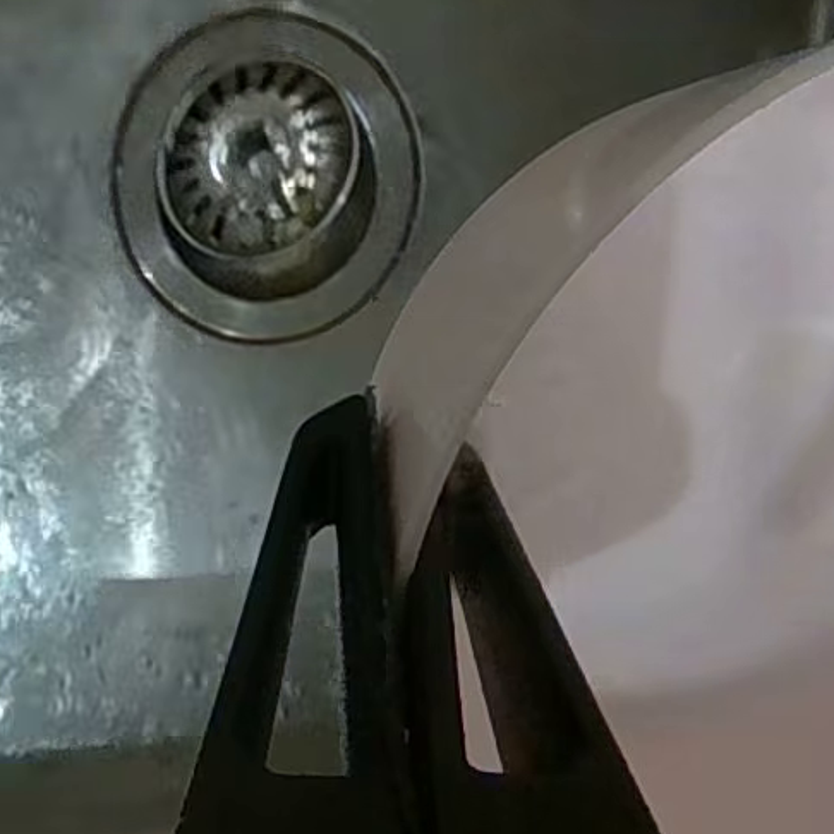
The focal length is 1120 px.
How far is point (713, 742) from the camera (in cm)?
17.6
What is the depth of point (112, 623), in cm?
44.3
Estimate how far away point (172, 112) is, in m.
0.39
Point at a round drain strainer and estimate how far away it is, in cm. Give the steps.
Pixel: (266, 138)
Opposite edges: (265, 12), (265, 340)
Size in pixels = 340 − 12 = 328 px
Physical size ≈ 11.7 cm
Depth = focal length × physical size ÷ size in pixels = 1120 × 11.7 ÷ 328 = 40.0 cm
